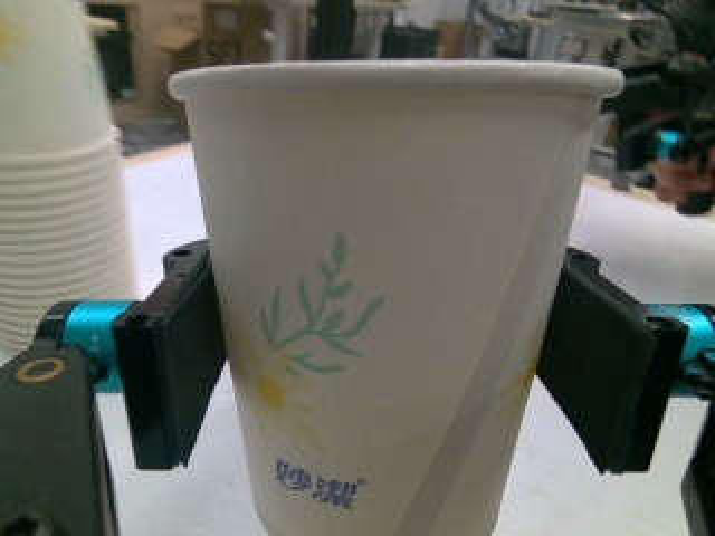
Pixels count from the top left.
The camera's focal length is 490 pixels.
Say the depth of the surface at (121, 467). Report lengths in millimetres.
185 millimetres
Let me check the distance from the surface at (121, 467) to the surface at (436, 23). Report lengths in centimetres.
521.0 centimetres
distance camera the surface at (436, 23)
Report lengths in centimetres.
470.8 centimetres
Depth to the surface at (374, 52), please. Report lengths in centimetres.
281.3 centimetres
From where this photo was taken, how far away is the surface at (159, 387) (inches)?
2.8 inches
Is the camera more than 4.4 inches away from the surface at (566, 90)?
no
